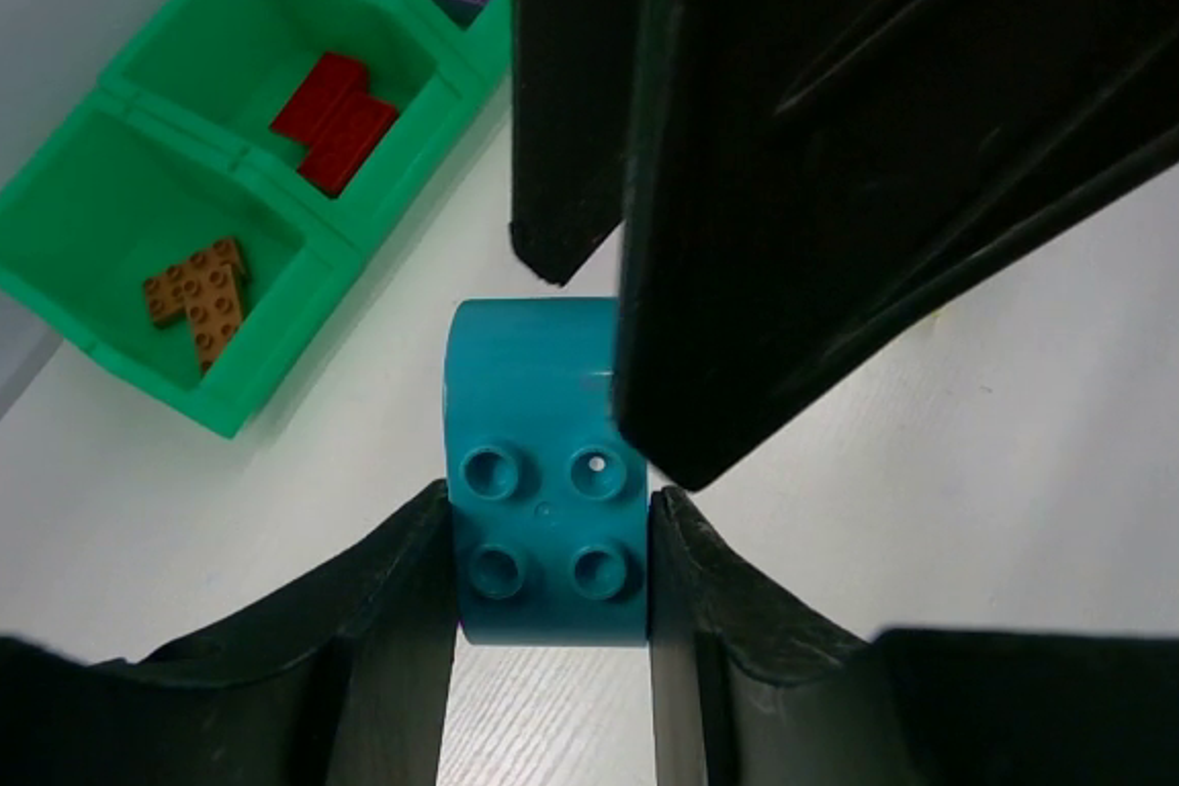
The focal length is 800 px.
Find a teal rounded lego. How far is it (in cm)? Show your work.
Pixel: (543, 475)
Edge pixels: (539, 300), (553, 643)
Span in pixels = √((553 − 539)² + (643 − 300)²) = 343 px
True span ≈ 5.7 cm
Depth = focal length × true span / span in pixels = 800 × 5.7 / 343 = 13.3 cm
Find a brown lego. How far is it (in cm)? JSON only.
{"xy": [199, 287], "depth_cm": 44.6}
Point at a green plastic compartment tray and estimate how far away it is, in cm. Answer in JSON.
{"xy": [44, 244], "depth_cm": 44.8}
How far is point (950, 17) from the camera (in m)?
0.062
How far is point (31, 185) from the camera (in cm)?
42.8
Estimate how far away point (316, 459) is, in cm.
42.2
